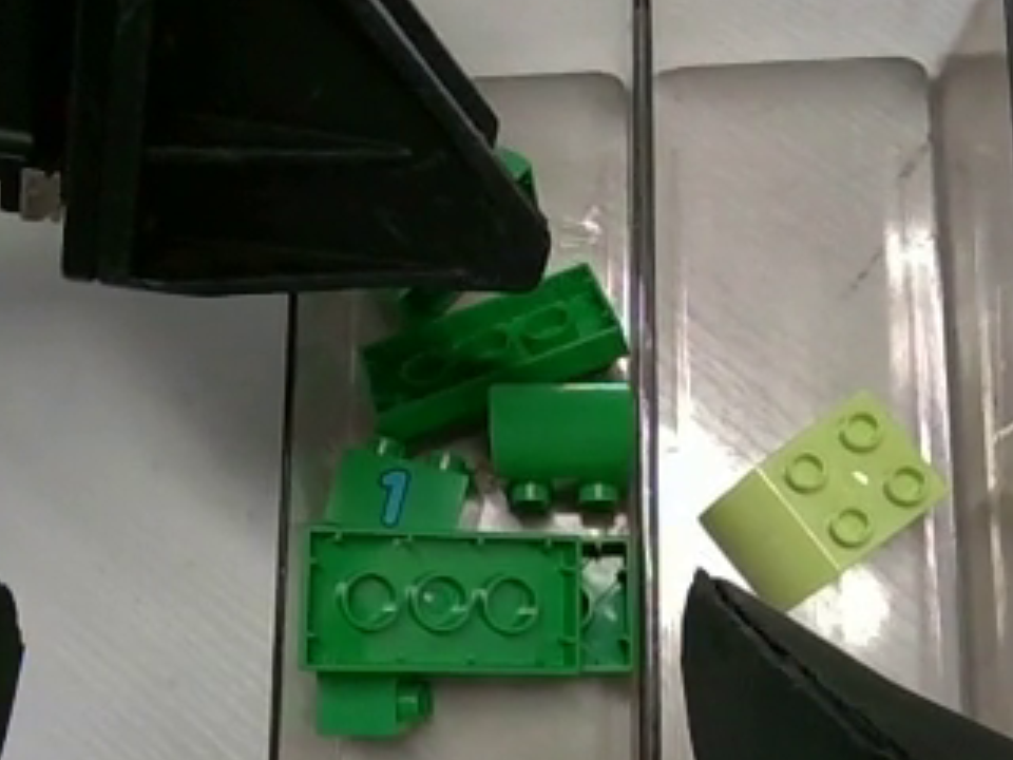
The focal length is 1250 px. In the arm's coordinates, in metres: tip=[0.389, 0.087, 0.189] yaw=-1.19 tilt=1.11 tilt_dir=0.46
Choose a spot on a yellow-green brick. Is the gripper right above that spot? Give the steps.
Yellow-green brick: at (853, 482)
Going straight down, the gripper lands at: (456, 669)
Gap right in the image: about 0.092 m
Gap up in the image: about 0.044 m
Image right, in the arm's axes = (cos(yaw), sin(yaw)) = (cos(-1.19), sin(-1.19)) = (0.372, -0.928)
Image up, in the arm's axes = (-sin(yaw), cos(yaw)) = (0.928, 0.372)
Move = gap right * image right + gap up * image up = 0.092 * (0.372, -0.928) + 0.044 * (0.928, 0.372) = (0.075, -0.069) m
Target = tip + move = (0.389, 0.087) + (0.075, -0.069) = (0.464, 0.018) m
Distance to move = sqrt(0.075^2 + (-0.069)^2) = 0.102 m
Lined up (within 0.02 m)? 0.102 >= 0.02, so no
